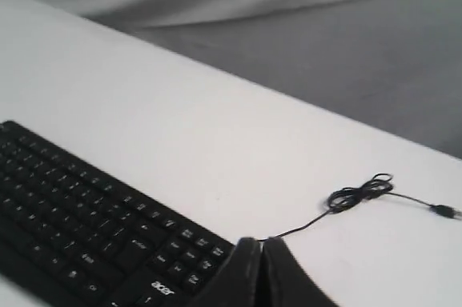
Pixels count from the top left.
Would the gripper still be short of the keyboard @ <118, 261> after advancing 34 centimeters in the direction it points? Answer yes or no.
No.
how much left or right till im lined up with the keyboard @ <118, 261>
My estimate is 13 centimeters to the left.
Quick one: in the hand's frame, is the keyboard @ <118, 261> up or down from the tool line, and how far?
It's 13 centimeters down in the gripper's frame.
